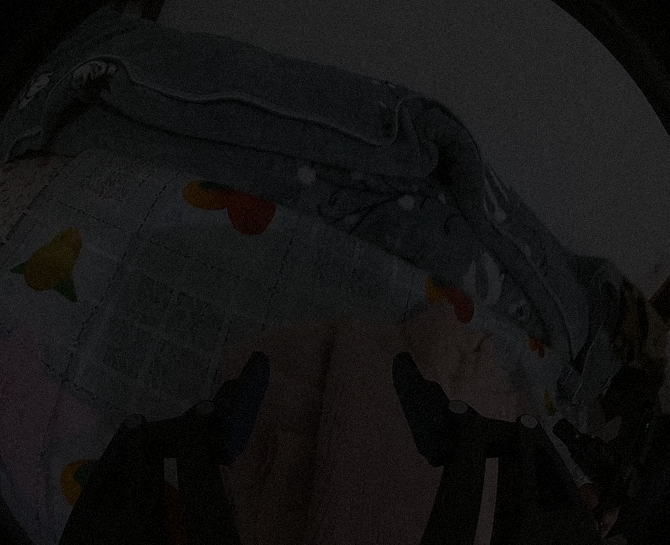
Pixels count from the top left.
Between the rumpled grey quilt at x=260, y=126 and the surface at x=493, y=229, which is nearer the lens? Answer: the rumpled grey quilt at x=260, y=126
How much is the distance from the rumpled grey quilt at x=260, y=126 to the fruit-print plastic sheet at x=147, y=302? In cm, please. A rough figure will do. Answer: 19 centimetres
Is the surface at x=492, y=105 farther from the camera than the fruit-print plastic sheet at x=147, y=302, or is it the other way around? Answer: the surface at x=492, y=105
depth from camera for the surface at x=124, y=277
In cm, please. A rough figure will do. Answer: 14 centimetres
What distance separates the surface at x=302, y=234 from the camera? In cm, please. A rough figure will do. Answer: 21 centimetres
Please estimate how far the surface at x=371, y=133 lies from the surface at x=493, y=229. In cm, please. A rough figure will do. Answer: 21 centimetres
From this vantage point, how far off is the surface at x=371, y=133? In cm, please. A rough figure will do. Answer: 24 centimetres
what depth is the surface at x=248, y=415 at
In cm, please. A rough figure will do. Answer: 8 centimetres
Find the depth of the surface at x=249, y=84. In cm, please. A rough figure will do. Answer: 20 centimetres
